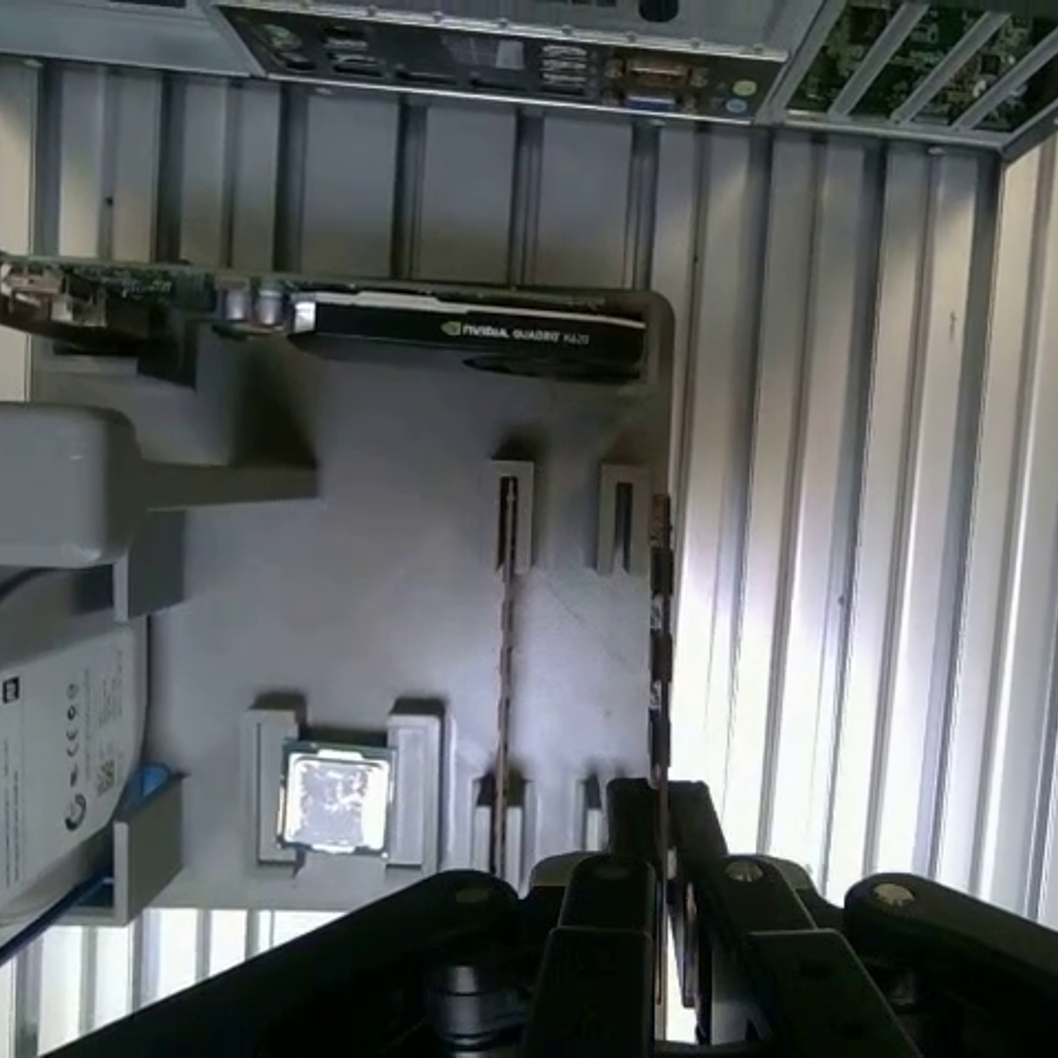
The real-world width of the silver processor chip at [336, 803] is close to 3.5 centimeters.
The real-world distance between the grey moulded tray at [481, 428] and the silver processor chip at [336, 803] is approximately 13.2 centimeters.
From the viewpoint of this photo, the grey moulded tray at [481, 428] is 28.8 centimeters away.
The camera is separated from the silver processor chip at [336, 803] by 28.5 centimeters.
